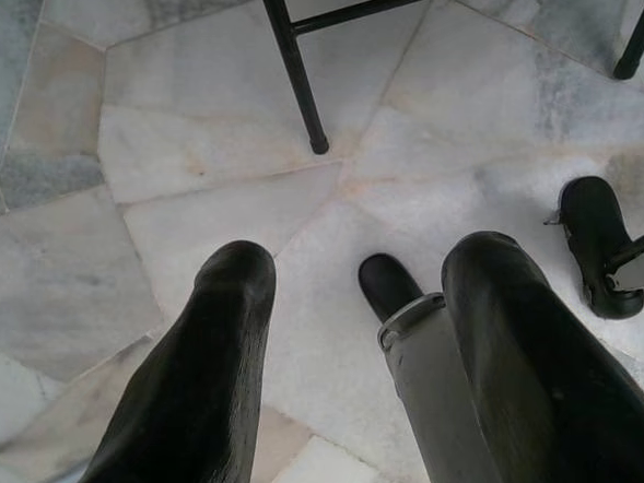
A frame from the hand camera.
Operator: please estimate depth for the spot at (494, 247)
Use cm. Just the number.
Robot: 9.0
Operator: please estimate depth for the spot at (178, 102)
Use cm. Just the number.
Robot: 62.8
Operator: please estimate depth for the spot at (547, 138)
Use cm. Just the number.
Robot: 58.4
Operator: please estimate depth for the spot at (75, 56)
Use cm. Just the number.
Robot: 63.9
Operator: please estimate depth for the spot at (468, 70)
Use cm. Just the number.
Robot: 59.3
